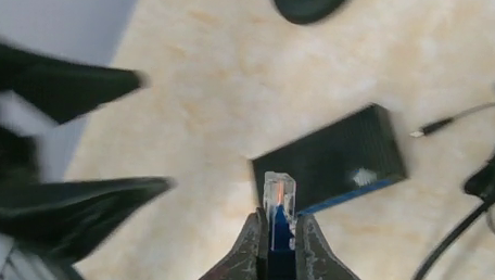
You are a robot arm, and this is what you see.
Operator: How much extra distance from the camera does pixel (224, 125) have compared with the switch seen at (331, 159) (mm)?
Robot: Compared with the switch seen at (331, 159), pixel (224, 125) is farther from the lens by 130 mm.
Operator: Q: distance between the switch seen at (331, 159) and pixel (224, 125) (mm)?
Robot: A straight line from the switch seen at (331, 159) to pixel (224, 125) would be 166 mm long.
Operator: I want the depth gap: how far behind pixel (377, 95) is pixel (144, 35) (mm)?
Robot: Relative to pixel (377, 95), pixel (144, 35) is further back by 256 mm.
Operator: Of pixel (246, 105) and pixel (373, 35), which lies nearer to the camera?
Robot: From the camera's viewpoint, the closer of pixel (246, 105) and pixel (373, 35) is pixel (373, 35).
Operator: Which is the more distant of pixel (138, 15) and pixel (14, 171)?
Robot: Of pixel (138, 15) and pixel (14, 171), the one sitting further away is pixel (138, 15).
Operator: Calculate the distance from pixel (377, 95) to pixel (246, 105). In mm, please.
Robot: The distance from pixel (377, 95) to pixel (246, 105) is 156 mm.
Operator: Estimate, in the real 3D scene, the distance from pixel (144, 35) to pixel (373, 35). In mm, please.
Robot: As the crow flies, pixel (144, 35) to pixel (373, 35) is 357 mm.
